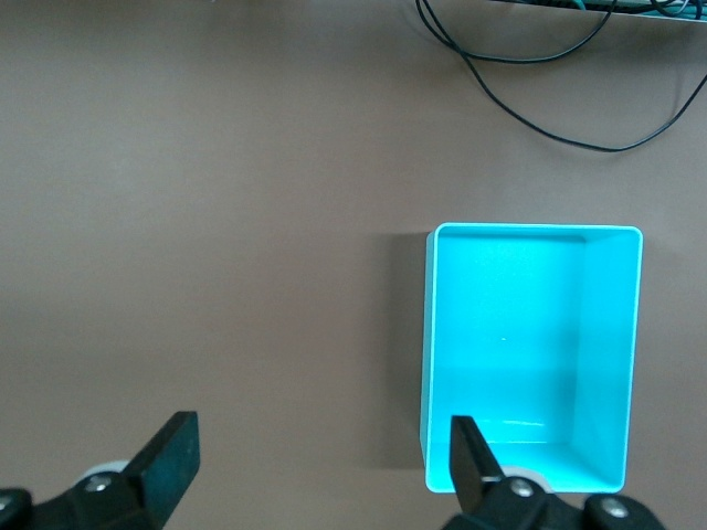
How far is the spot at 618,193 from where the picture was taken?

The z-distance from the camera to the spot at 618,193 is 23.0 in.

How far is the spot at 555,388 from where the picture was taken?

The z-distance from the camera to the spot at 555,388 is 23.7 in.

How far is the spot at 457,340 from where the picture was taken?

The z-distance from the camera to the spot at 457,340 is 23.4 in.

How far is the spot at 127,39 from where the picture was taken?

The z-distance from the camera to the spot at 127,39 is 21.8 in.

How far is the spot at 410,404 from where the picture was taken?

The z-distance from the camera to the spot at 410,404 is 23.5 in.

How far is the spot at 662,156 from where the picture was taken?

The z-distance from the camera to the spot at 662,156 is 22.9 in.

